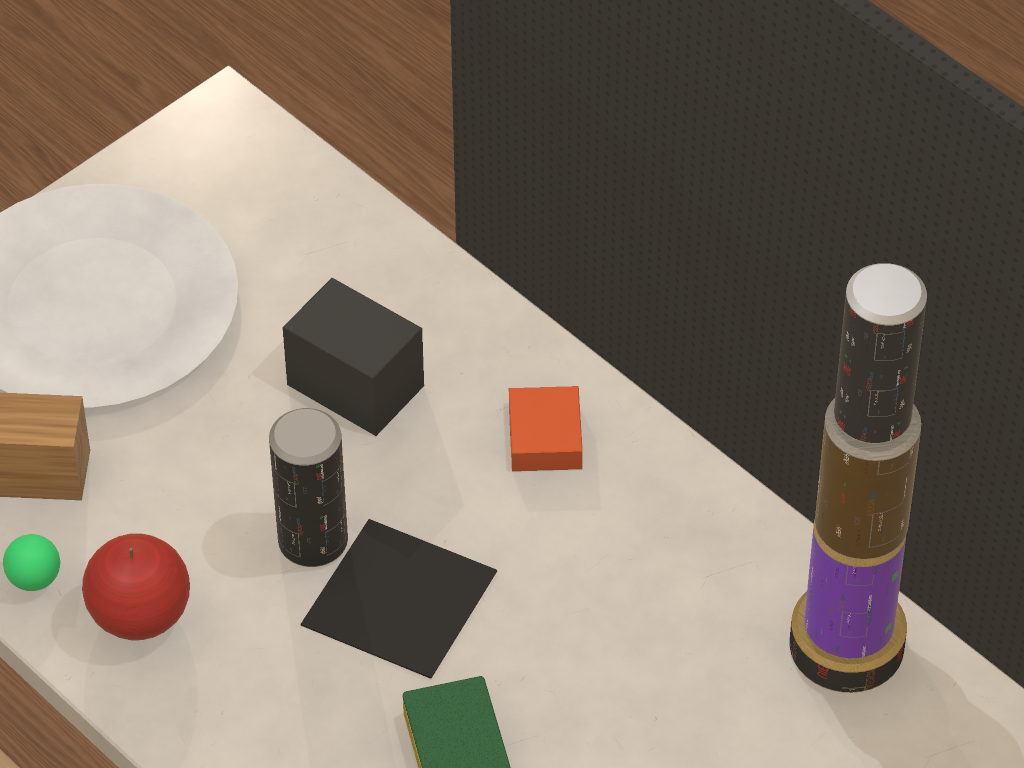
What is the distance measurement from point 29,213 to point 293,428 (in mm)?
414

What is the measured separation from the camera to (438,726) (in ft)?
8.800

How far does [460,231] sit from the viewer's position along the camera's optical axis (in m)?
3.587

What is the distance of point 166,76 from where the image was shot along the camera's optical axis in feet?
13.624

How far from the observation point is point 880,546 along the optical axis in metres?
2.599

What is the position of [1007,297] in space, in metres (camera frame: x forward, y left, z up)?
(2.951, -0.394, 0.069)

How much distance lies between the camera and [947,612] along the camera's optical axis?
129.93 inches

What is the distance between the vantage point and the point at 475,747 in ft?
8.762

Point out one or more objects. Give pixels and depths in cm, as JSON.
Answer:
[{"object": "can", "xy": [865, 490], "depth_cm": 254.7}, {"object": "tile", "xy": [399, 598], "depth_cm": 278.4}]

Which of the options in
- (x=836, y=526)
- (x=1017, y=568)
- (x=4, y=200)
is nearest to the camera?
(x=836, y=526)

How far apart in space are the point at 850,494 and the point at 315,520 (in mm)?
430

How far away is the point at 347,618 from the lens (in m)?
2.773

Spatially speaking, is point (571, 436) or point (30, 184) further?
point (30, 184)

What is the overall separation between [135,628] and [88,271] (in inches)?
15.11

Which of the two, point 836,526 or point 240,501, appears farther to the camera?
point 240,501

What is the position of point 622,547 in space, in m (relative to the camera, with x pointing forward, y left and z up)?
(2.816, -0.084, -0.124)

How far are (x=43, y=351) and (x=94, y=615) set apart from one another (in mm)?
290

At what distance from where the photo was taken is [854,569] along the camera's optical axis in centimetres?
261.8
